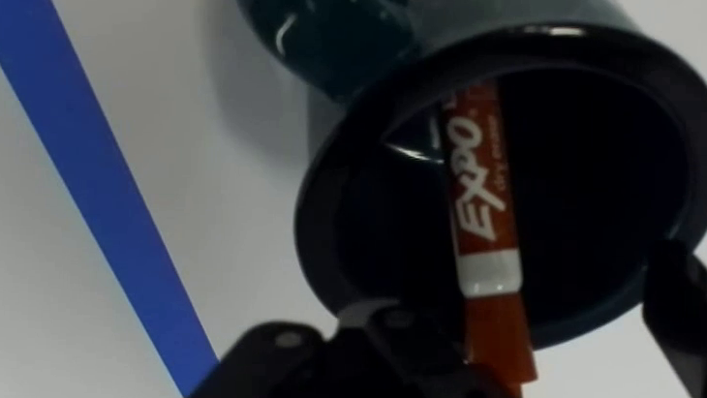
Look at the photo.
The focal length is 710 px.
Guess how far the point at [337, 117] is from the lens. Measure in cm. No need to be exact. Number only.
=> 15
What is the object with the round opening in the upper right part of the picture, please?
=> A dark mug
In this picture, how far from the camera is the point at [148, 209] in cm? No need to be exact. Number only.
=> 28
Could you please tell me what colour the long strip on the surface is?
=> The strip is blue.
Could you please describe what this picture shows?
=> A close-up view shows an orange-red Expo dry erase marker resting partly inside a dark mug on a pale surface, with a blue strip to the left and black gripper parts along the bottom and right edges.
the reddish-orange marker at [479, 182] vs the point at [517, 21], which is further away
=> reddish-orange marker at [479, 182]
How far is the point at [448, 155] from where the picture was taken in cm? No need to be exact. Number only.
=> 18
